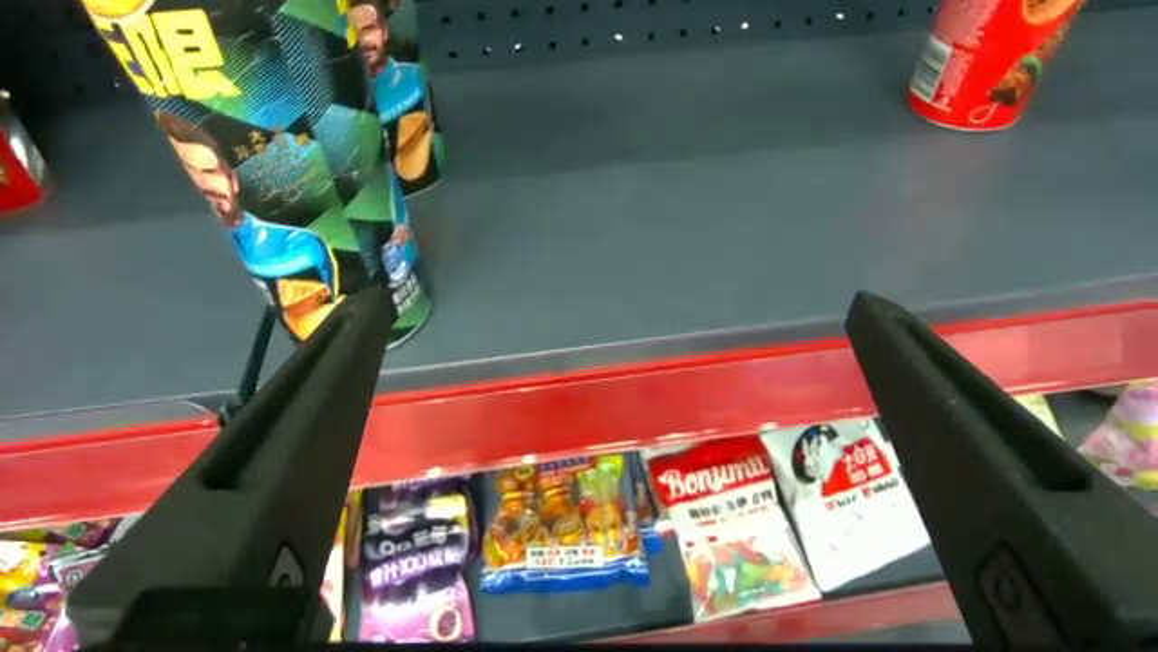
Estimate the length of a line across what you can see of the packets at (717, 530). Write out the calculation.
Physical size ≈ 11.0 cm
Endpoints: (679, 543), (784, 510)
Apparent size = sqrt((784 - 679)^2 + (543 - 510)^2) = 110 px
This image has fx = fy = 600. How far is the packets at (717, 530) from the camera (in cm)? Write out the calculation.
Distance = focal length * physical size / apparent size = 600 * 11.0 / 110 = 60.0 cm
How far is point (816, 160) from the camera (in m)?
0.345
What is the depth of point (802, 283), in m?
0.275
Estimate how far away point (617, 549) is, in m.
0.572
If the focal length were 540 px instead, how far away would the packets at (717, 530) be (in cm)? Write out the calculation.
Distance = focal length * physical size / apparent size = 540 * 11.0 / 110 = 54.0 cm
